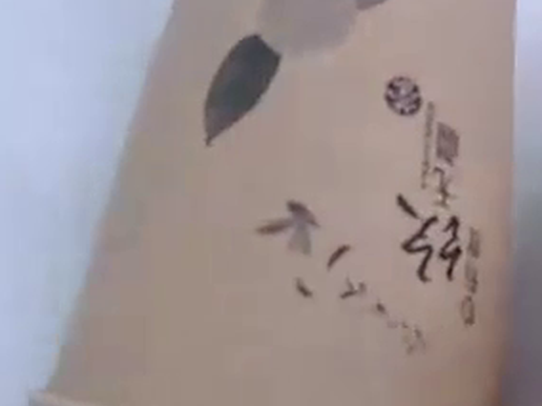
the spot at pixel <132, 29> depth (from camera) (inches): 7.7
the spot at pixel <334, 269> depth (from camera) (inches): 4.4
the spot at pixel <403, 105> depth (from camera) (inches): 4.7
the spot at pixel <396, 46> depth (from camera) (inches): 4.8
